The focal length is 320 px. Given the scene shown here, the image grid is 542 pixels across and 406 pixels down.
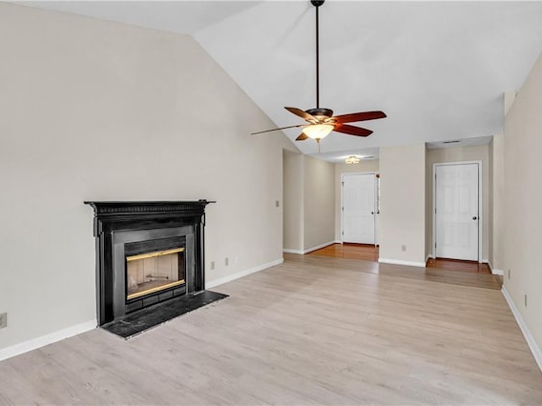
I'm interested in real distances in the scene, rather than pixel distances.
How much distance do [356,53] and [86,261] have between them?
377 centimetres

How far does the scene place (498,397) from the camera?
2.11 metres

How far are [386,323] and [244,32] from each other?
365 centimetres

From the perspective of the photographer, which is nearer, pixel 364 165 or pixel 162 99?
pixel 162 99

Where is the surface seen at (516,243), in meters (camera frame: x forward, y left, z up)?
(3.47, -2.58, -0.43)

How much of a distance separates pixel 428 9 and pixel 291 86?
205 centimetres

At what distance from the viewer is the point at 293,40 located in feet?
12.5

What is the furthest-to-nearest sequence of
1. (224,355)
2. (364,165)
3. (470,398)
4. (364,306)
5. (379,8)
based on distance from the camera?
(364,165), (364,306), (379,8), (224,355), (470,398)

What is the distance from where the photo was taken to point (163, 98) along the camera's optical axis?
3.86 m

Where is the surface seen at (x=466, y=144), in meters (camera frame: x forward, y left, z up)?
(6.19, -3.68, 1.11)

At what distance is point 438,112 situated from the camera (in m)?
4.83

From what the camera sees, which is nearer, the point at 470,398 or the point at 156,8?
the point at 470,398

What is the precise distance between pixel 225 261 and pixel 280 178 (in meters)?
2.03

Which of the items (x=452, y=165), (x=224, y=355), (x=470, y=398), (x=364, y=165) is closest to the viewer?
(x=470, y=398)

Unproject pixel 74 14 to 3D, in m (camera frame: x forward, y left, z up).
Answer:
(2.99, 1.86, 1.79)

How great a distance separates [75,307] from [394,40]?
4283mm

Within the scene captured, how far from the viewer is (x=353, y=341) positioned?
2905 mm

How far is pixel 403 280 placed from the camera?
499cm

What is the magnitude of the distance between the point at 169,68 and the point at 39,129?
1713 mm

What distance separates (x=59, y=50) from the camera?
2.89 m

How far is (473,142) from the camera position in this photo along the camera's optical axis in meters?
5.94

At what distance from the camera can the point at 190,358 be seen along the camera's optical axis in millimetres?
2575

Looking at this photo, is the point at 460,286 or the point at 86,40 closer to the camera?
the point at 86,40
